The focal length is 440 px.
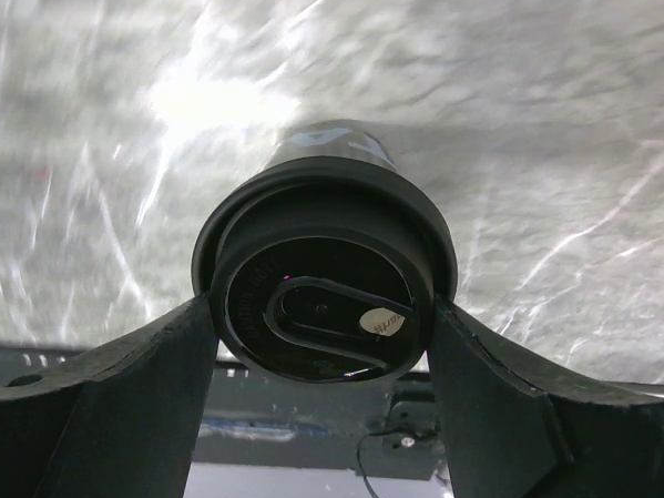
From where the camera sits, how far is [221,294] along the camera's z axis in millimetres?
129

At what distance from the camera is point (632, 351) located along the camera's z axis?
294 mm

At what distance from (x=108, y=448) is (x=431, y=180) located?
7.45 inches

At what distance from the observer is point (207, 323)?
13.5cm

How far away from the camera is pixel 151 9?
18.6 cm

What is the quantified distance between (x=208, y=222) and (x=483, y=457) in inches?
3.80

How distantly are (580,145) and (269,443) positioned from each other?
0.985 ft

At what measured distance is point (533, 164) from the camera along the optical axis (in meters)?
0.22

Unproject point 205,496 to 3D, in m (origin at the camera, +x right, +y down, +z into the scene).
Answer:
(-0.117, 0.230, 0.402)

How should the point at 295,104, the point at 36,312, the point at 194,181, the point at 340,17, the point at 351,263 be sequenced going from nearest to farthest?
the point at 351,263 < the point at 340,17 < the point at 295,104 < the point at 194,181 < the point at 36,312

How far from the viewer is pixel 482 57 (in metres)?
0.19

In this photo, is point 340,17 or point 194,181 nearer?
point 340,17

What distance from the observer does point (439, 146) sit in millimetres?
217

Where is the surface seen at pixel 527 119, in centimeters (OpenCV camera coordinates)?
(9.4, -6.3, 20.9)

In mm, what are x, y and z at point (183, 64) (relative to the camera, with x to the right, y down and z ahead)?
(-68, -84, 198)

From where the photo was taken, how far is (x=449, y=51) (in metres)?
0.19

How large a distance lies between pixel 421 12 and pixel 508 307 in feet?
0.59

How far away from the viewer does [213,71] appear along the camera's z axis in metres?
0.20

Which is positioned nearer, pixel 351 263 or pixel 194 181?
pixel 351 263

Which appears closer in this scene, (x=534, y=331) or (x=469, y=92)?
(x=469, y=92)

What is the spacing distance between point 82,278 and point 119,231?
1.87 inches

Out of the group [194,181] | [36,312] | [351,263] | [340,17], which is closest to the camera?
[351,263]

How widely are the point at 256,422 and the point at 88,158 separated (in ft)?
0.73
